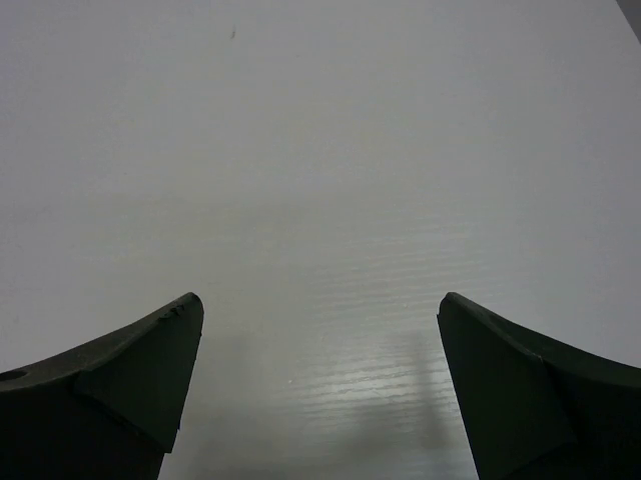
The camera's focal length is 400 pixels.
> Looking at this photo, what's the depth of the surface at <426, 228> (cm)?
21.4 cm
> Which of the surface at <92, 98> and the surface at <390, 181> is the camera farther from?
the surface at <92, 98>
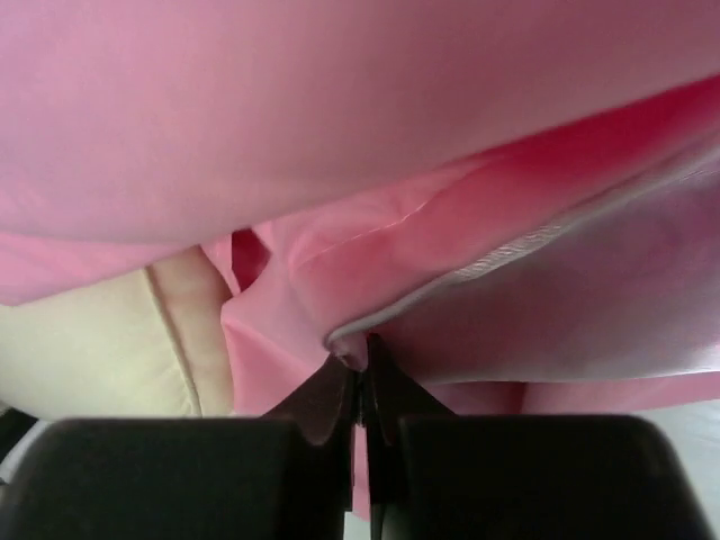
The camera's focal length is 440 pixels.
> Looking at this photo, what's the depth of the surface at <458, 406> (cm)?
13.5 cm
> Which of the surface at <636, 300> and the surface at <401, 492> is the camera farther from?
the surface at <636, 300>
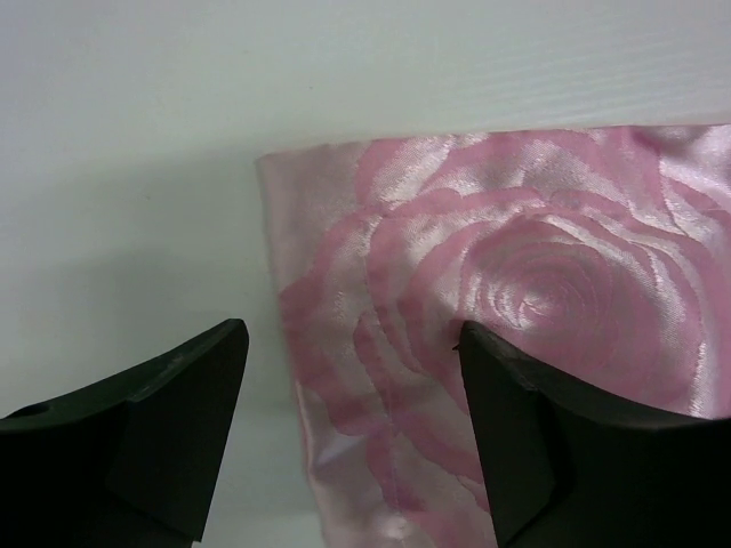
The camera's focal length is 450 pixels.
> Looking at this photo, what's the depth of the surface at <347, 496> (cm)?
16.3 cm
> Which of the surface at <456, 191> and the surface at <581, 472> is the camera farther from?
the surface at <456, 191>
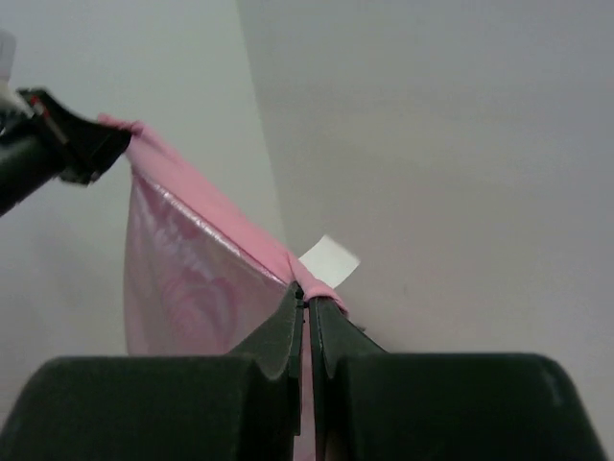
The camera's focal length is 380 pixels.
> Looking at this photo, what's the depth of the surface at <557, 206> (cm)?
47.3 cm
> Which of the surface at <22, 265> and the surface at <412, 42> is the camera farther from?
the surface at <22, 265>
